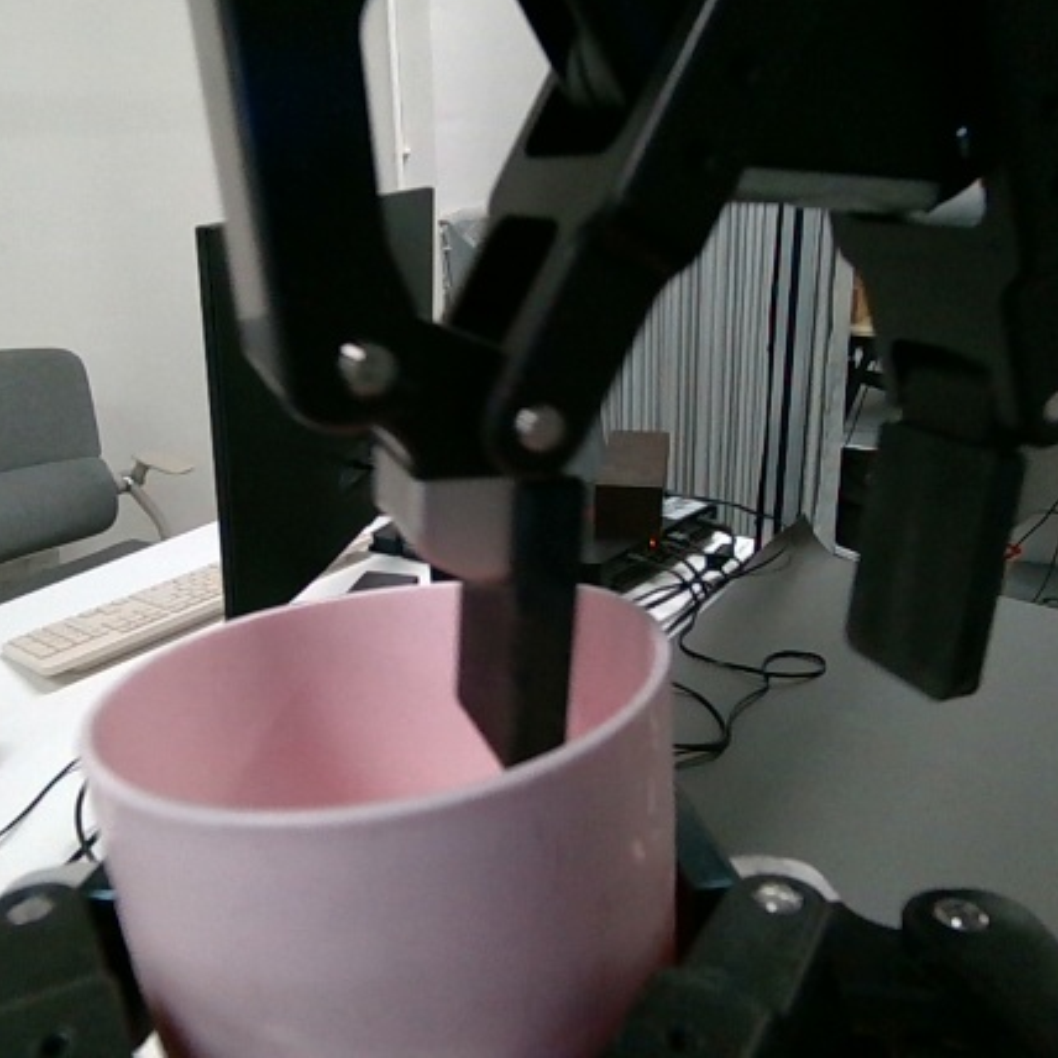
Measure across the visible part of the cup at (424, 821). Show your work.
True size ≈ 6.3 cm
Endpoints: (100, 821), (673, 821)
Size in the image = 673 - 100 = 573 px
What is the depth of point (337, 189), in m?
0.095
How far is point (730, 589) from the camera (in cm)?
112.3
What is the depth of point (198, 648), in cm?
14.0
